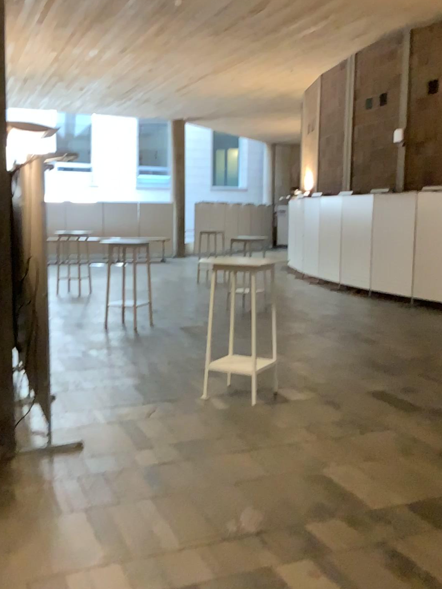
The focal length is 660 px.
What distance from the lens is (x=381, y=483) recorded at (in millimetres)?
3854

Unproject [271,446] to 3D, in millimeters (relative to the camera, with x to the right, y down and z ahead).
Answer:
(342, 1014, 4454)

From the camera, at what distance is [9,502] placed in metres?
3.60

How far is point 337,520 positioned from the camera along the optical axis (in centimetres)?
339

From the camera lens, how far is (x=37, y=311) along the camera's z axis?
4.55 metres

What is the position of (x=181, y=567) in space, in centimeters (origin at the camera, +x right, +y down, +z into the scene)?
(-17, 120, 295)

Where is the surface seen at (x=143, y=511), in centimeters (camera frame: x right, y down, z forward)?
(-40, 113, 349)

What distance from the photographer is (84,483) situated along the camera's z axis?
3842 millimetres

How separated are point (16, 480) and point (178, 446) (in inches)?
41.9

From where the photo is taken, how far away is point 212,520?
339 centimetres

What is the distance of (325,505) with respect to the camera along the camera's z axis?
3.56 meters

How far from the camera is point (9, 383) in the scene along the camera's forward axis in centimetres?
439

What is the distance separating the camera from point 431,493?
372 cm
